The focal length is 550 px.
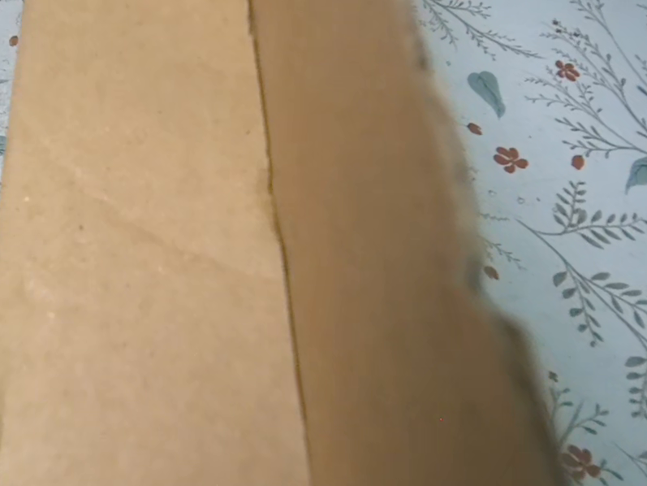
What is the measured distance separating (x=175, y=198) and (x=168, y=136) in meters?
0.01

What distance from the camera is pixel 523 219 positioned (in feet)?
1.07

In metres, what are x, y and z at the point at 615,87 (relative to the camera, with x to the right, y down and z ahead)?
(0.161, -0.088, 0.387)

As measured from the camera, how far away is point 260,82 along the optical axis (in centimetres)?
10.0

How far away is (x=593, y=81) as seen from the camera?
385 mm

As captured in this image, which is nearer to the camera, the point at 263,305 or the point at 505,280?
the point at 263,305

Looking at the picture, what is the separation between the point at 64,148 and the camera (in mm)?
87

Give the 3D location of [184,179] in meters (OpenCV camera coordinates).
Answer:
(-0.023, -0.010, 0.090)

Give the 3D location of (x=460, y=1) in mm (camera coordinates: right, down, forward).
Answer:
(83, -148, 392)

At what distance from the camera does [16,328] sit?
0.07m

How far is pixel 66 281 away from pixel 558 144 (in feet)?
1.07

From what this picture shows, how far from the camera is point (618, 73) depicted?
0.39 meters

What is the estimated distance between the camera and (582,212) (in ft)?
1.11

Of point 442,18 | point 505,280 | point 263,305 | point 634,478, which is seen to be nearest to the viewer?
point 263,305

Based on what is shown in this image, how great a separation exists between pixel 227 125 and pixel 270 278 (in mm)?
27

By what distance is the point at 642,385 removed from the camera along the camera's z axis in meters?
0.30

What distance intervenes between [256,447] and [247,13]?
2.93 inches

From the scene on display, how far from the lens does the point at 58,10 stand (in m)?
0.10

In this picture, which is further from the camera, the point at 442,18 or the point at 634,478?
the point at 442,18

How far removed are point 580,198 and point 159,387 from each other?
0.31m

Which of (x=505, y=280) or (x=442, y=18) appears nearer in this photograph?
(x=505, y=280)

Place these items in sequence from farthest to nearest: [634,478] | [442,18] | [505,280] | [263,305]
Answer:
[442,18]
[505,280]
[634,478]
[263,305]

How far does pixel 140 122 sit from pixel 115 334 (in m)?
0.04
